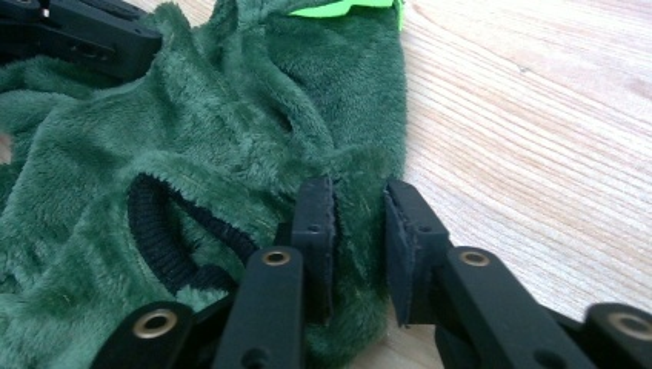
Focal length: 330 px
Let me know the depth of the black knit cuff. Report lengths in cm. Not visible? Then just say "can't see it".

9.1cm.

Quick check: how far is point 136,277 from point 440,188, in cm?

9.6cm.

